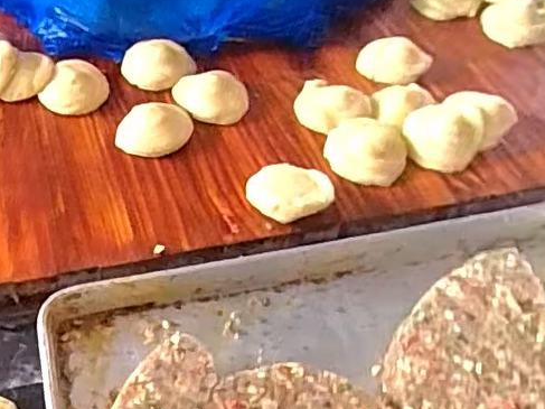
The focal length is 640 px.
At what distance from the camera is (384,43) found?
2.859ft

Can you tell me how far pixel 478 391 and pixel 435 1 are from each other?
1.912 ft

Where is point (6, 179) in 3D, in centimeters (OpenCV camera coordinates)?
(-28.7, -2.8, 65.5)

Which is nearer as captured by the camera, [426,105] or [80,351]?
[80,351]

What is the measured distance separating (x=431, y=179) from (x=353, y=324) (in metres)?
0.195

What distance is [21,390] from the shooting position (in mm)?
549

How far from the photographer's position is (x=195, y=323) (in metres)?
0.613

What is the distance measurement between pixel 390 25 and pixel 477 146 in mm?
283

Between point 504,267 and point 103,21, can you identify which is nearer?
point 504,267

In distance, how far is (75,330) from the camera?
0.584 meters

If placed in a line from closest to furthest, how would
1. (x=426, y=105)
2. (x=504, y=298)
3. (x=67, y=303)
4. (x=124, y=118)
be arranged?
(x=67, y=303) → (x=504, y=298) → (x=124, y=118) → (x=426, y=105)

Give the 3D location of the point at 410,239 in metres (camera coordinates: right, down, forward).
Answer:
(0.127, 0.036, 0.690)

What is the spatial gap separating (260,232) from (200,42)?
31.3 centimetres

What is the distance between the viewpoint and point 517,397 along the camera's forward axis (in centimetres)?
57.1

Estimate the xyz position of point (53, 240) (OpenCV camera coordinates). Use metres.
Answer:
(-0.222, 0.036, 0.622)

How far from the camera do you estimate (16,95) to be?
0.740 metres

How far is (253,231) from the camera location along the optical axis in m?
0.673

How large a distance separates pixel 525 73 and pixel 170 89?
0.451 meters

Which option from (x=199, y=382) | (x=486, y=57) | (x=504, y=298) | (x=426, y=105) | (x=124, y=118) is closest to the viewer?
(x=199, y=382)

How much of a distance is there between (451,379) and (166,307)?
0.821 ft

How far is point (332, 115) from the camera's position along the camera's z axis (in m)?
0.776

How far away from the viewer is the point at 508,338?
607mm
